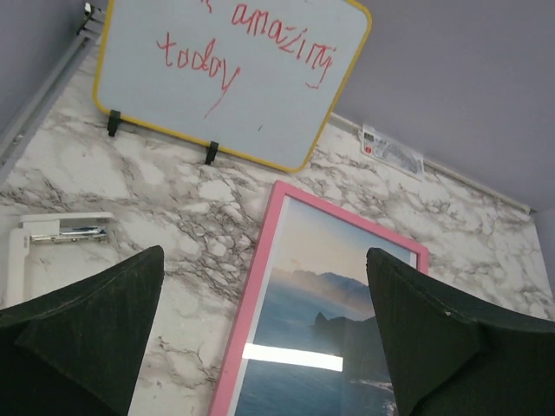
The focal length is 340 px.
A string stretched from pixel (69, 100) to pixel (484, 354) would measure 24 inches.
In camera coordinates, pixel (425, 255) has a depth of 26 inches.
The camera sees pixel (147, 360) at a depth of 16 inches.
Pixel (12, 155) sits 18 inches from the camera.
The straight-line distance between pixel (147, 360) and pixel (12, 155) is 13 inches.
The camera is separated from pixel (68, 153) by 19 inches.
As the crow flies, pixel (425, 255) to pixel (156, 93) is 22 inches.
